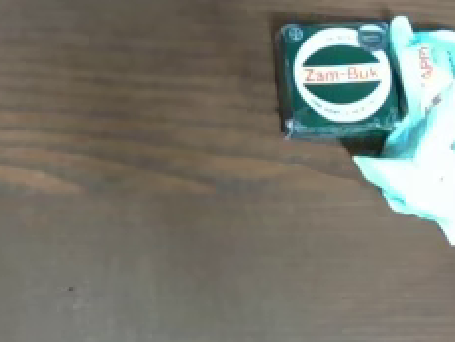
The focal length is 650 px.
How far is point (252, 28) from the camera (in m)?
0.39
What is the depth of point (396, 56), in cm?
36.3
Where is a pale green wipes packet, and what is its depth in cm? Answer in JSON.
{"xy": [424, 171], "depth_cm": 34.6}
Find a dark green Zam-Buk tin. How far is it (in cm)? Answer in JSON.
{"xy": [341, 93], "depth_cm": 36.1}
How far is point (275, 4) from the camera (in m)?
0.39
